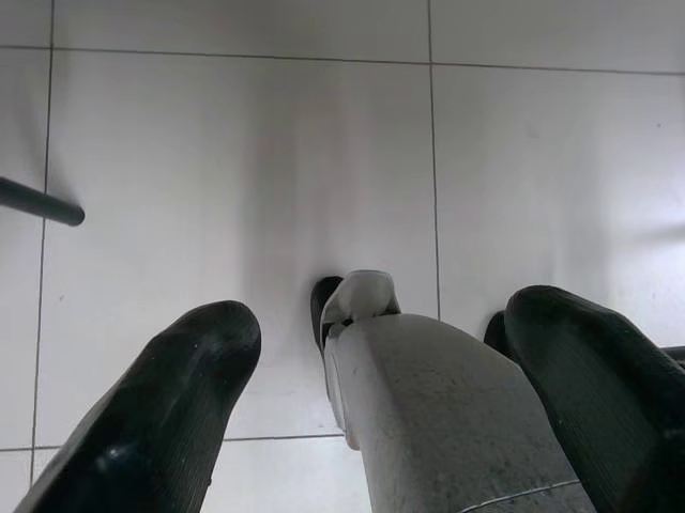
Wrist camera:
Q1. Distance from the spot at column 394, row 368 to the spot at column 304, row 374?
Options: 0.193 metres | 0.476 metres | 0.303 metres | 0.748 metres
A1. 0.476 metres

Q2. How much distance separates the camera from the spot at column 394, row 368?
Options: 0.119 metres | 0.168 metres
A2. 0.168 metres

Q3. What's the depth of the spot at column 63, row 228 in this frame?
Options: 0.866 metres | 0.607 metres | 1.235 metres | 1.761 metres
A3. 0.607 metres

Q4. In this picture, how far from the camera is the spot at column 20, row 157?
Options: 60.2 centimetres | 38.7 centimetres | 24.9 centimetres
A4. 60.2 centimetres

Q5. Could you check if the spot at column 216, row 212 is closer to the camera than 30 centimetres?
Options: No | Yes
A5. No

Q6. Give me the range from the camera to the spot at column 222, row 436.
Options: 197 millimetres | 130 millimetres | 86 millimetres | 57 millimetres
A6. 86 millimetres

